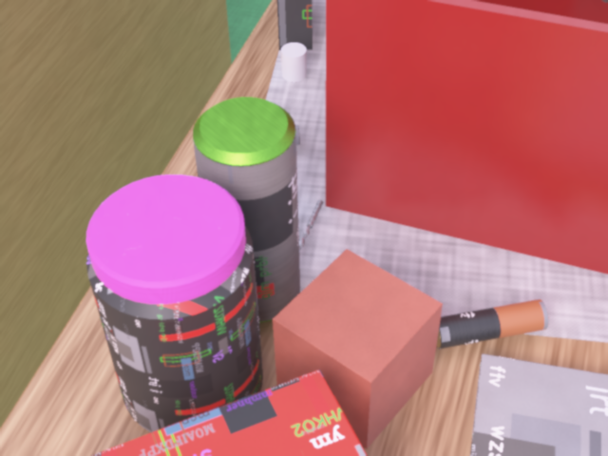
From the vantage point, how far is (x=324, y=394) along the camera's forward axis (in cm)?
42.2

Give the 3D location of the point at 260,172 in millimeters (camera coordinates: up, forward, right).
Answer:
(28, 458, -22)

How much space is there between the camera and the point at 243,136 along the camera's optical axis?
0.462m

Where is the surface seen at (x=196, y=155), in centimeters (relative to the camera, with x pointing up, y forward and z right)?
(3.7, 47.1, -5.5)

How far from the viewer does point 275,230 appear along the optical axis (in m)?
0.493

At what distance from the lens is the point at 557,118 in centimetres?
50.3

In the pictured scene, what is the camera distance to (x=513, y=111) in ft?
1.674

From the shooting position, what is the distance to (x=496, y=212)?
0.567 meters

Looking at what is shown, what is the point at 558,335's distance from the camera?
0.539 m

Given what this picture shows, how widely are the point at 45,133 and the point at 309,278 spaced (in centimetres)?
67.4

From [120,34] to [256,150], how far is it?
0.886 metres

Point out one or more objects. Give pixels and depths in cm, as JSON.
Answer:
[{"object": "battery", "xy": [492, 323], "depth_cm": 52.5}, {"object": "cap", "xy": [294, 62], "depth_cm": 69.7}]

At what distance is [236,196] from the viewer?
0.469 meters

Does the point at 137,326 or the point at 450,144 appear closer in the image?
the point at 137,326

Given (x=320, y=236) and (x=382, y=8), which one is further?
(x=320, y=236)

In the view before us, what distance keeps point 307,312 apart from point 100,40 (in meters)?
0.852

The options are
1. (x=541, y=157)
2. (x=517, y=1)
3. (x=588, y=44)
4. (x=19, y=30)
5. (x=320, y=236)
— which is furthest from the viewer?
(x=19, y=30)

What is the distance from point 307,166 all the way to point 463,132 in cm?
14.4
